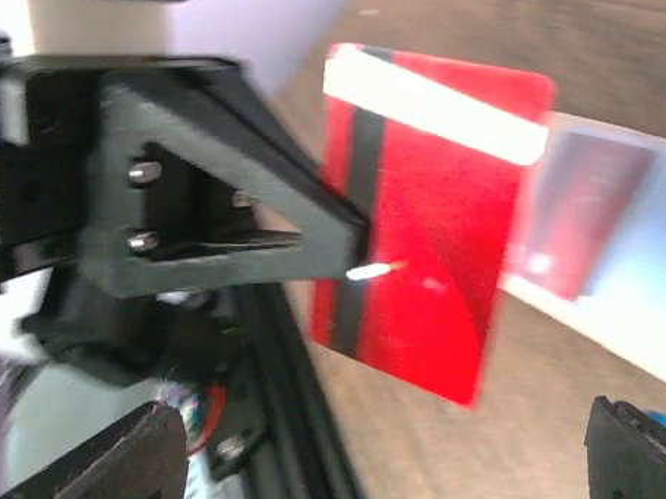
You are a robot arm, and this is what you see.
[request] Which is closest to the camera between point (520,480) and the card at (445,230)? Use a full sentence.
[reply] The nearer to the camera, of point (520,480) and the card at (445,230), is the card at (445,230).
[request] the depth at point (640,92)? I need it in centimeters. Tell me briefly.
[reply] Along the camera's viewing axis, point (640,92) is 29.0 centimeters out.
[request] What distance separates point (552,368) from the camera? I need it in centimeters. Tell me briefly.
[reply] The camera sees point (552,368) at a depth of 27.3 centimeters.
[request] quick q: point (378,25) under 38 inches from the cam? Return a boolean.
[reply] True
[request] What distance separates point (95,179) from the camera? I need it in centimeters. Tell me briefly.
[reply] Looking through the camera, point (95,179) is about 16.4 centimeters away.
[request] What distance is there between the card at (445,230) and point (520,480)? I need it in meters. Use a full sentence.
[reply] Taking depth into account, the card at (445,230) and point (520,480) are 0.185 meters apart.
